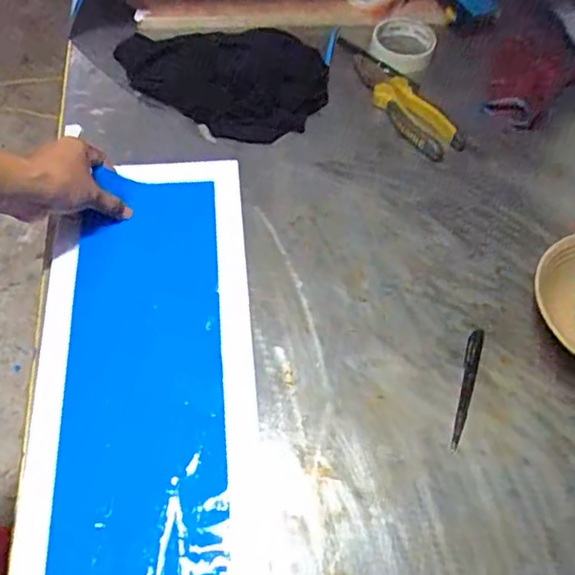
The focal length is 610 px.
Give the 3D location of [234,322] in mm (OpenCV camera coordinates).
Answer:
(-52, 35, 602)

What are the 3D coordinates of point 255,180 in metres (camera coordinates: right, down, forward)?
(-0.040, -0.131, 0.743)

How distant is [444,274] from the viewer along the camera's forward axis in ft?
2.140

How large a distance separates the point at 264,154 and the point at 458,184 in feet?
0.777

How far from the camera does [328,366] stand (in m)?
0.587

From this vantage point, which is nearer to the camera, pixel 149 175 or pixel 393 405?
pixel 393 405

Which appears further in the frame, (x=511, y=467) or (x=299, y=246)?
(x=299, y=246)

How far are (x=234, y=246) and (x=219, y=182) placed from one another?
105 mm

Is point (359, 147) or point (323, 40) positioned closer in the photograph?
point (359, 147)

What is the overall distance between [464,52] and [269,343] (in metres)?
0.519

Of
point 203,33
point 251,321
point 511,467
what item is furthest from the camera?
point 203,33

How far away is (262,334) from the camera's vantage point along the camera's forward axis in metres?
0.604

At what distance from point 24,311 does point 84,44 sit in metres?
0.831

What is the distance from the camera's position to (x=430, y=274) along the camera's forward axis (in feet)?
2.129

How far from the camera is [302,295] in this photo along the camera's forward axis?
62.8 centimetres

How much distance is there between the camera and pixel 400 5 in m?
0.850

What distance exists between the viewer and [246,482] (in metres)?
0.526

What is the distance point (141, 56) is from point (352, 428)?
0.552 m

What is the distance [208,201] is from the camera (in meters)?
0.686

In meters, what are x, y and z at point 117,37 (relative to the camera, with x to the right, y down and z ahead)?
(-0.226, -0.333, 0.806)

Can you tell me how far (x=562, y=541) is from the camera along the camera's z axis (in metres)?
0.514

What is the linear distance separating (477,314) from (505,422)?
117 mm

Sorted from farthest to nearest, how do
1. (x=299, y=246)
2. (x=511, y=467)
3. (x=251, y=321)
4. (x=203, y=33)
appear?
(x=203, y=33)
(x=299, y=246)
(x=251, y=321)
(x=511, y=467)
